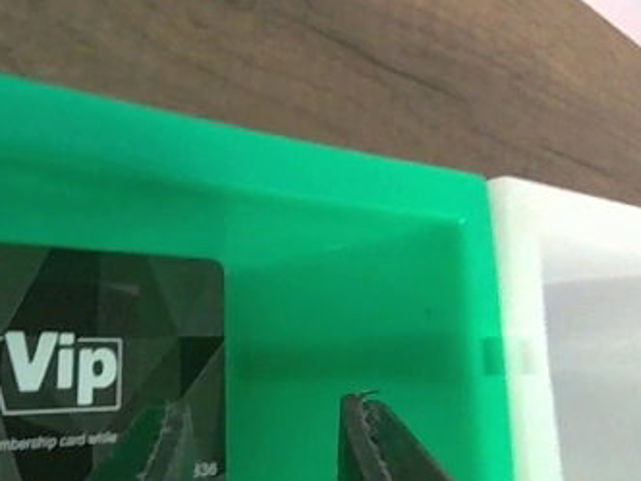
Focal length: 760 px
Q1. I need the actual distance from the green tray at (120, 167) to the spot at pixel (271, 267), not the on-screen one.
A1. approximately 8.5 centimetres

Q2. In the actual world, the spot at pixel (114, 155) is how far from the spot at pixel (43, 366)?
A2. approximately 7.0 centimetres

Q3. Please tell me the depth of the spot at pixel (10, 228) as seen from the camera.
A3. approximately 13.8 centimetres

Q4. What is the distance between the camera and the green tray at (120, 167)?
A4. approximately 10.3 centimetres

